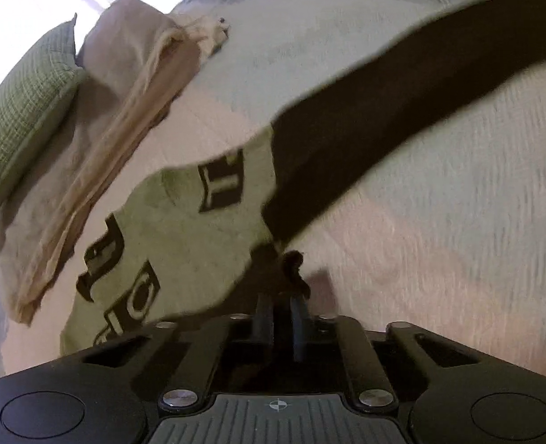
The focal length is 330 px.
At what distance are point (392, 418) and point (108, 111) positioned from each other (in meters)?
0.529

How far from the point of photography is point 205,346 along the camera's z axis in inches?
3.05

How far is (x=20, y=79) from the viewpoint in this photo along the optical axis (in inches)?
16.65

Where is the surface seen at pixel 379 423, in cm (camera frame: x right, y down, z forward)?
(1.9, 3.7, 5.1)

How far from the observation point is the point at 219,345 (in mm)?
78

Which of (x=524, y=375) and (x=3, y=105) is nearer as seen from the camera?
(x=524, y=375)

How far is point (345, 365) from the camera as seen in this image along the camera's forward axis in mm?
70

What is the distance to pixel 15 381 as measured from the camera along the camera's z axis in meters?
0.052

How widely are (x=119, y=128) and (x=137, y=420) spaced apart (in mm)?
496

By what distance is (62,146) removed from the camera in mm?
457

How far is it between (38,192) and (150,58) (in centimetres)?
29.3

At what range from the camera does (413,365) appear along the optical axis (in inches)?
2.71

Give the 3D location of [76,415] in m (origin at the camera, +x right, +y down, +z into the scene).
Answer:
(-0.037, 0.037, 0.047)

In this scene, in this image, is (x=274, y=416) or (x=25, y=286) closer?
(x=274, y=416)

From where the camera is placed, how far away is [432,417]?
5.0cm

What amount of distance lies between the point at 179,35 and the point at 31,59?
287 mm

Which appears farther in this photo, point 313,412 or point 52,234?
point 52,234

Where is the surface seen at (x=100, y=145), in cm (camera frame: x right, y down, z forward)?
(-27.1, -12.0, 46.9)

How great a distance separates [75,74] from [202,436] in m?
0.561

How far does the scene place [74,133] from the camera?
0.449 meters

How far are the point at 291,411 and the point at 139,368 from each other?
36 millimetres
